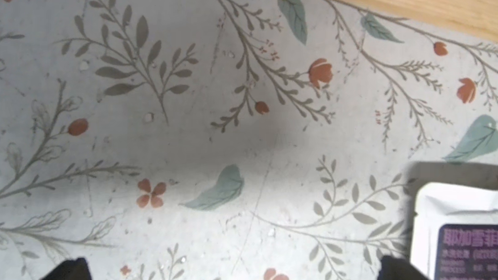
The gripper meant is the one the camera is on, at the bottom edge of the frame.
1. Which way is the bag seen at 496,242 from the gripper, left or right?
right
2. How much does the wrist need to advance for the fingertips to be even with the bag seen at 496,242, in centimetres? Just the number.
4.8
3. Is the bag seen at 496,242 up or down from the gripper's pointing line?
down
